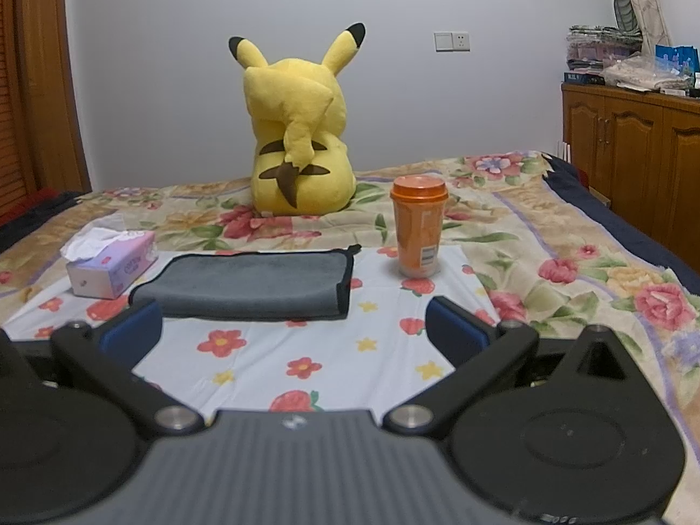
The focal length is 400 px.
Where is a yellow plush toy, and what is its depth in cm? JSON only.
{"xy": [294, 102], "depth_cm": 80.8}
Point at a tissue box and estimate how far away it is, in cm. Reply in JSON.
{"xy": [106, 275], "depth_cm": 54.2}
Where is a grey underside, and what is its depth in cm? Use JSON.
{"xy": [271, 285], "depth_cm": 54.2}
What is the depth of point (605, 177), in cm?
132.8
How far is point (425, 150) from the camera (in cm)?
182.9
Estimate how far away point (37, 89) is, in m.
1.610
